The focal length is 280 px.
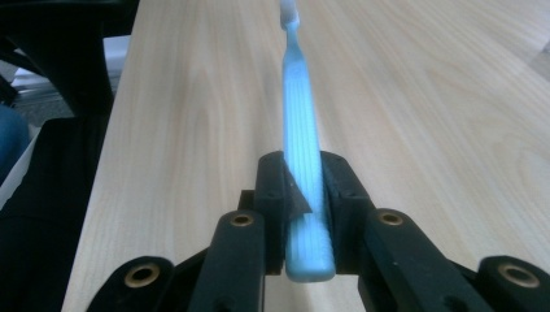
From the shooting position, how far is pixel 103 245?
0.142 meters

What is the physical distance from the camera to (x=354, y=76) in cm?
21.8

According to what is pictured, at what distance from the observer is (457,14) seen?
0.883ft

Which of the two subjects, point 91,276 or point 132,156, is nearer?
point 91,276

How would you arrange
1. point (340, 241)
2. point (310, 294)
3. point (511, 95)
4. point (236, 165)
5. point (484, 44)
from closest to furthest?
1. point (340, 241)
2. point (310, 294)
3. point (236, 165)
4. point (511, 95)
5. point (484, 44)

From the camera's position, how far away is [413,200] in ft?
0.499

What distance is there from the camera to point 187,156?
175mm

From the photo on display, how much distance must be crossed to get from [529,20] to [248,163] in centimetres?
29.6

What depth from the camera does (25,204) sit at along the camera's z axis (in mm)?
203

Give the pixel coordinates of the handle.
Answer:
[301, 144]

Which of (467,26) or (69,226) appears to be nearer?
(69,226)

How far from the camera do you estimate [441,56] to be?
0.755 ft

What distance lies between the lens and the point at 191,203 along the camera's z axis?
0.155 metres

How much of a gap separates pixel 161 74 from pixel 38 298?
0.170 m

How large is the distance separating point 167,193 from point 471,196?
0.168 metres

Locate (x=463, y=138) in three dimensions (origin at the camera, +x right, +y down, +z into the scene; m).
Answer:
(0.120, -0.011, 0.177)

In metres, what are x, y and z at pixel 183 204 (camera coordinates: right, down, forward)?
(-0.050, 0.027, 0.155)

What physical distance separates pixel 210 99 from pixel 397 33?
17.8 centimetres
